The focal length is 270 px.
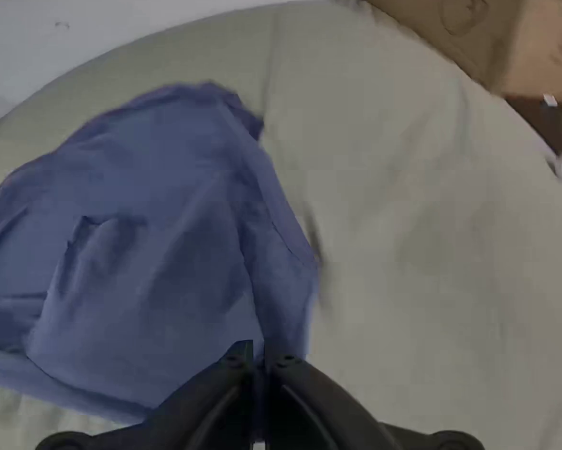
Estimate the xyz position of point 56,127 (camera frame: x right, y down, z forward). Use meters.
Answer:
(-0.446, -0.203, 0.398)

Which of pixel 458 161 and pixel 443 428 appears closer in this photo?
pixel 443 428

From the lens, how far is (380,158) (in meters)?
0.262

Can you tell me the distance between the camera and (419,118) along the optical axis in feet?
0.962

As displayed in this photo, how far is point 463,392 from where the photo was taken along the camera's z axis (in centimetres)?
14.6

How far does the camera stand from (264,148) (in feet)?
0.922

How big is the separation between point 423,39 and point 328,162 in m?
0.456

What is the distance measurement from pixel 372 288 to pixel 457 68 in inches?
17.55

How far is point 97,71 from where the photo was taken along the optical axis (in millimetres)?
527

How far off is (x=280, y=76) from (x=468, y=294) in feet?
1.175

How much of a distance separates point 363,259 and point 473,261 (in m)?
0.102

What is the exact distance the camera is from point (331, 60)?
0.381 meters

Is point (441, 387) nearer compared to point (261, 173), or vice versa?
point (441, 387)

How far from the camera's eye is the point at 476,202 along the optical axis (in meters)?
0.228

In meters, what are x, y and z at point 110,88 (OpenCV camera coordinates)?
(-0.340, -0.283, 0.437)

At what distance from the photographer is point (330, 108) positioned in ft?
1.019

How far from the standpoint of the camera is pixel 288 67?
37.6cm

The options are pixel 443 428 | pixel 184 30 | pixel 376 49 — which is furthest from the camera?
pixel 184 30

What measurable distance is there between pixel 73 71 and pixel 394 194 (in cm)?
94.4

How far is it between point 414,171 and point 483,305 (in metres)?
0.141

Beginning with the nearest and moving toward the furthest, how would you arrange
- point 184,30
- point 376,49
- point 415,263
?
1. point 415,263
2. point 376,49
3. point 184,30

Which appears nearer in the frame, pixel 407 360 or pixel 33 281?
pixel 407 360

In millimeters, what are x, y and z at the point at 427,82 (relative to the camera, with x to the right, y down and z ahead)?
(225, -215, 340)
